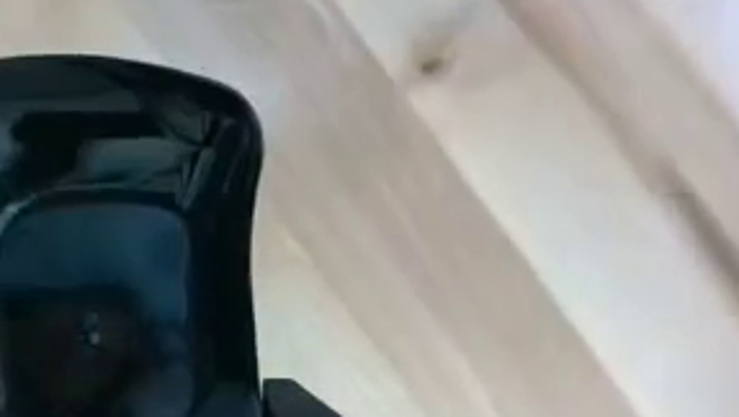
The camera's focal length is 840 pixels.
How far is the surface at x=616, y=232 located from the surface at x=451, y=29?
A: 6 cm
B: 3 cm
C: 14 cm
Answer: A
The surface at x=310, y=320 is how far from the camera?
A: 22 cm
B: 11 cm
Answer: A
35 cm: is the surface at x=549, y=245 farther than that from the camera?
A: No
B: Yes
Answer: A
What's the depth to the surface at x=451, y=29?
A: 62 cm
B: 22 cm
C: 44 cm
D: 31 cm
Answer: B
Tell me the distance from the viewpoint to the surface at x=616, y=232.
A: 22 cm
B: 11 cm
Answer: A
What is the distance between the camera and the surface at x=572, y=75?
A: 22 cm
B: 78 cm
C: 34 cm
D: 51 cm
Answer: A
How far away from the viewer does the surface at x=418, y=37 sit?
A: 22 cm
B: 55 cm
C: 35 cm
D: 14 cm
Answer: A
